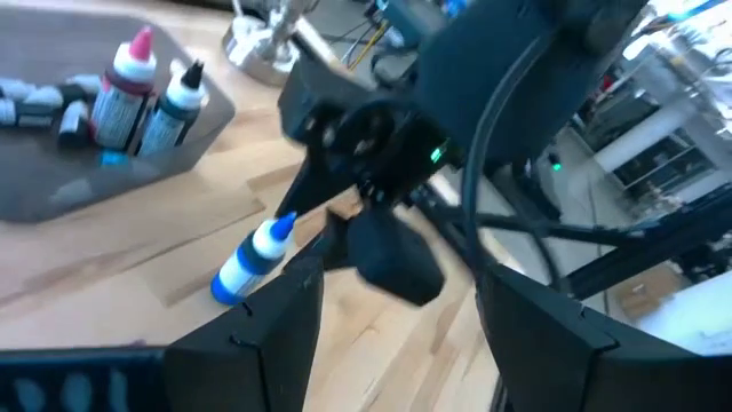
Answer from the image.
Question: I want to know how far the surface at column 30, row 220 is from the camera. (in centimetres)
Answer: 26.7cm.

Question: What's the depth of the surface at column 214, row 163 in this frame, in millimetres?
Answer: 413mm.

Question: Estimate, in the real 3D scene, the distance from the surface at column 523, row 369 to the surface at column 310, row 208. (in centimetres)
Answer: 23.9cm.

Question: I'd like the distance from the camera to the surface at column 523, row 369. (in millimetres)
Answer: 81mm.

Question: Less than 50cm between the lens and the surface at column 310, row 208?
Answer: Yes.

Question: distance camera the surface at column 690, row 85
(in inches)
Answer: 148.1in.

